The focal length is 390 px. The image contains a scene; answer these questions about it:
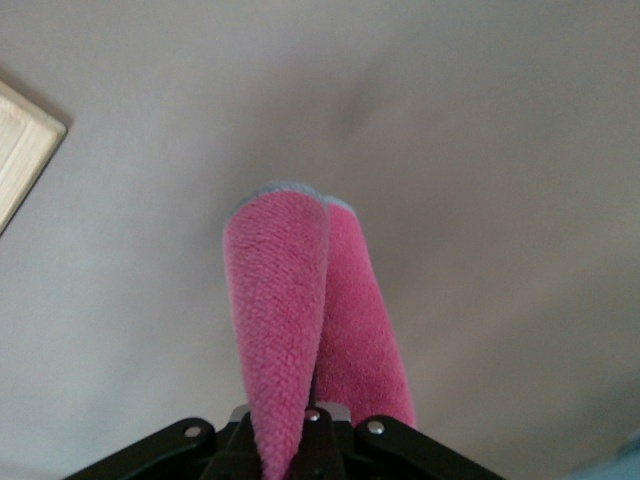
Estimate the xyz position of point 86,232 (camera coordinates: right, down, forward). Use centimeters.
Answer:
(-20.5, -0.8, 33.3)

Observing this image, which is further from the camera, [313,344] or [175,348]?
[175,348]

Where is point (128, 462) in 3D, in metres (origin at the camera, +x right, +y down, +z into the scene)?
(-0.048, 0.055, 0.095)

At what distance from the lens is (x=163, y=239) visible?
13.51 inches

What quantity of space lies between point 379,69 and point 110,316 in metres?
0.339

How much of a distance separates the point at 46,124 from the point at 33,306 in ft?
0.635

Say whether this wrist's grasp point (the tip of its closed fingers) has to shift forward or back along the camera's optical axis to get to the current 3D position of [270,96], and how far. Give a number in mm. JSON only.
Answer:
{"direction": "forward", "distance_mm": 124}

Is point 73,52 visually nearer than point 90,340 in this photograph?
Yes

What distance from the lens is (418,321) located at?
16.43 inches

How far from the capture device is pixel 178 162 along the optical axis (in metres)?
0.310

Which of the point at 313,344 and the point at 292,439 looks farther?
the point at 313,344

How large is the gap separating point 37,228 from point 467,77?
1.215 feet

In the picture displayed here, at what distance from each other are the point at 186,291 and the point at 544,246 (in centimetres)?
35.2

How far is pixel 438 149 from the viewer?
0.318m

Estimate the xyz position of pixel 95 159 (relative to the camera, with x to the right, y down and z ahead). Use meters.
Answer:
(-0.178, -0.064, 0.300)

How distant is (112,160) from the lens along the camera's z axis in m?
0.303

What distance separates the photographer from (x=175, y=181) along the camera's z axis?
318 mm

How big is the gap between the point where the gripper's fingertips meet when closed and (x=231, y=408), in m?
0.356

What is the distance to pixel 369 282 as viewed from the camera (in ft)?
0.660

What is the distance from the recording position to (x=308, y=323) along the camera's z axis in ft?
0.409

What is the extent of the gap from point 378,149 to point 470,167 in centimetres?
8.2

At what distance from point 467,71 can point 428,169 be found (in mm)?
80

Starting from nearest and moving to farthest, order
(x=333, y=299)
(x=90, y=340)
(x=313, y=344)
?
(x=313, y=344), (x=333, y=299), (x=90, y=340)

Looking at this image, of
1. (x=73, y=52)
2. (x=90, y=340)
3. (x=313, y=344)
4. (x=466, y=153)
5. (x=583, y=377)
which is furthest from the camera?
(x=583, y=377)

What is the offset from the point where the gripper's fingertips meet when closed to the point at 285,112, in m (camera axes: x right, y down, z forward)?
(-0.017, -0.158, 0.131)

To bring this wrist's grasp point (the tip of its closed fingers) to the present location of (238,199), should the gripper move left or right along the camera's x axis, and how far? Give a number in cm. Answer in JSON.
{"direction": "left", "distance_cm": 6.1}

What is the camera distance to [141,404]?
1.494ft
